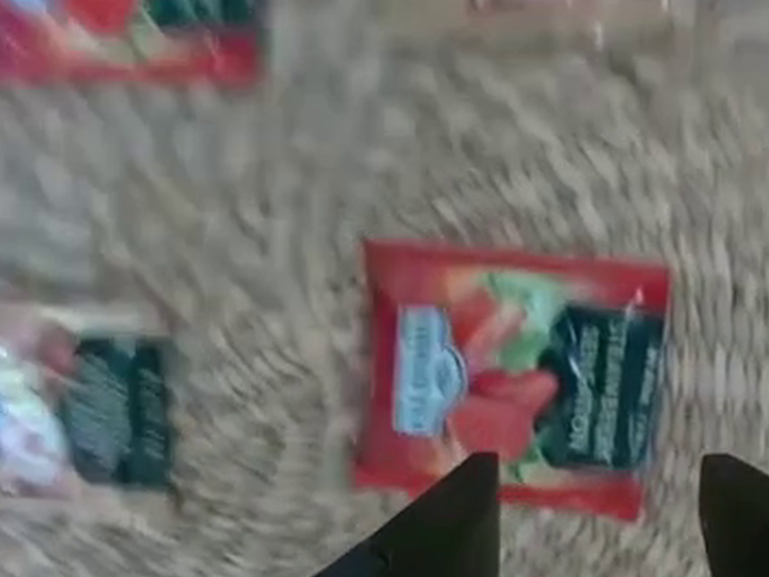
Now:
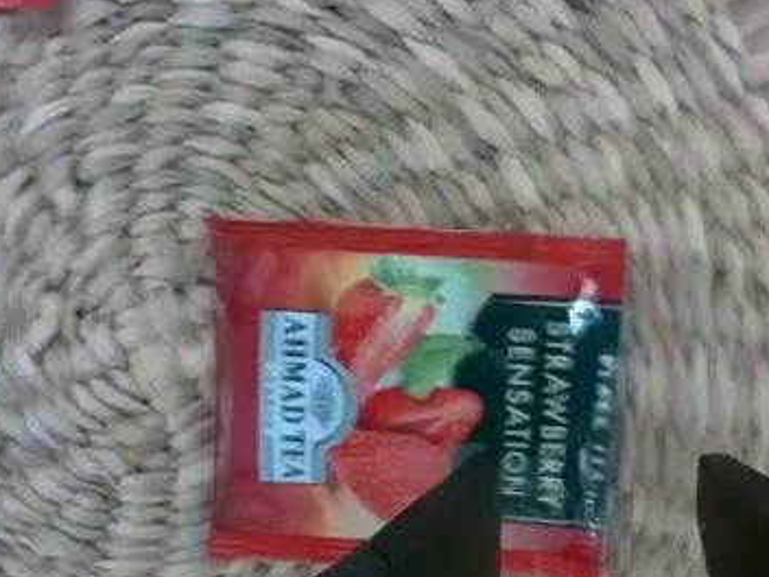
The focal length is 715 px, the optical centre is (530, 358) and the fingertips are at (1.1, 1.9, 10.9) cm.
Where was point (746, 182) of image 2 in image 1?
[761, 225]
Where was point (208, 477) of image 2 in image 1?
[351, 427]
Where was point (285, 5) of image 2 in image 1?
[423, 81]
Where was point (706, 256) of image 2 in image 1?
[729, 280]
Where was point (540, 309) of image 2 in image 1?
[604, 313]
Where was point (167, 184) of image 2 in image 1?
[330, 211]
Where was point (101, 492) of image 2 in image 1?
[269, 436]
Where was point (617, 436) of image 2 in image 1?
[657, 408]
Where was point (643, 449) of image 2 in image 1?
[675, 419]
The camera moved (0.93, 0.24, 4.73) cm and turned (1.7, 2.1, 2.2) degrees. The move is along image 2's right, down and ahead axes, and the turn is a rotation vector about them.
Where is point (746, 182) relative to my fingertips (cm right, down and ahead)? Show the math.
Match in image 1: (761, 225)
Lens distortion: small
With the camera's turn undone = (761, 225) rotated by (-1.7, -2.1, -2.2) degrees = (727, 240)
Parallax in y = 240 - 182 = 58 px
Pixels from centre = 240 - 358 = -118 px
Depth = (focal length * move down - pixels from centre * move ahead) / parallax = (715 * 0.24 - (-118) * 4.73) / 58 = (171.6 - (-558.14)) / 58 = 729.74 / 58 = 12.6 cm
Right of the camera = (x - centre x) * depth / focal length = (746 - 530) * 12.6 / 715 = 3.8 cm
Down from the camera = (y - centre y) * depth / focal length = (182 - 358) * 12.6 / 715 = -3.1 cm
Offset = (right, down, depth) - fingertips = (3.8, -3.1, 12.6) - (1.1, 1.9, 10.9) = (2.7, -5.0, 1.7) cm
Is that point where the fingertips would close? no
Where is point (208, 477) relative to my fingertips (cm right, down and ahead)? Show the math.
Match in image 1: (351, 427)
Lens distortion: small
With the camera's turn undone = (351, 427) rotated by (-1.7, -2.1, -2.2) degrees = (325, 457)
Parallax in x = 325 - 208 = 117 px
Pixels from centre = 325 - 530 = -205 px
Depth = (focal length * move right - pixels from centre * move ahead) / parallax = (715 * 0.93 - (-205) * 4.73) / 117 = (664.95 - (-969.65)) / 117 = 1634.6 / 117 = 14.0 cm
Right of the camera = (x - centre x) * depth / focal length = (208 - 530) * 14.0 / 715 = -6.3 cm
Down from the camera = (y - centre y) * depth / focal length = (477 - 358) * 14.0 / 715 = 2.3 cm
Offset = (right, down, depth) - fingertips = (-6.3, 2.3, 14.0) - (1.1, 1.9, 10.9) = (-7.4, 0.4, 3.1) cm
Is that point where the fingertips would close? no
